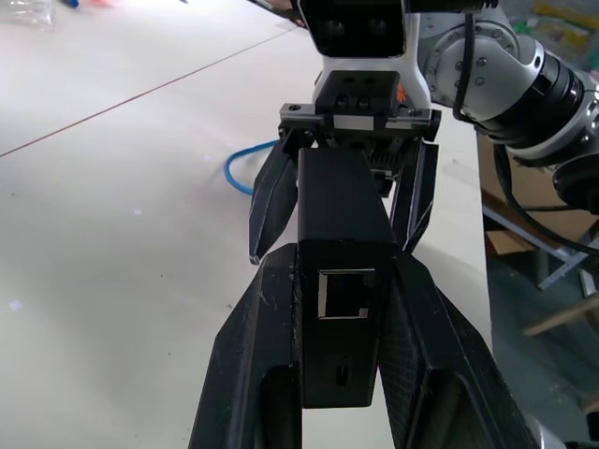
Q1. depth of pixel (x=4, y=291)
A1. I'd say 187 millimetres.

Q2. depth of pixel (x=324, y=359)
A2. I'd say 88 millimetres.

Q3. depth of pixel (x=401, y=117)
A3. I'd say 156 millimetres.

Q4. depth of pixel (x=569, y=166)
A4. I'd say 251 millimetres.

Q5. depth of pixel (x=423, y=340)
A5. I'd say 63 millimetres.

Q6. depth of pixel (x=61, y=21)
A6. I'd say 388 millimetres.

